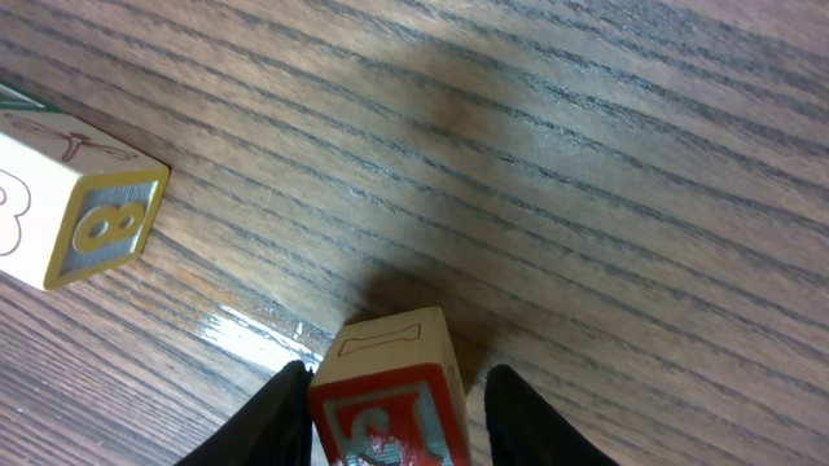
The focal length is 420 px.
<question>Which way, right or left, should the view swing so the shot moves off the stray cube located at (386,399) and onto the dragonfly drawing located at (75,140)?
A. right
B. left</question>
<answer>B.</answer>
<question>If the image were flipped left-to-right, on which side of the stray cube located at (386,399) would the dragonfly drawing located at (75,140) be, right or left?
A. right
B. left</question>
<answer>A.</answer>
<question>If y counts upward from the bottom of the image, does max(y of the dragonfly drawing located at (75,140), y of the stray cube located at (386,399)) equal the y of the dragonfly drawing located at (75,140)?
A. yes
B. no</question>
<answer>A.</answer>
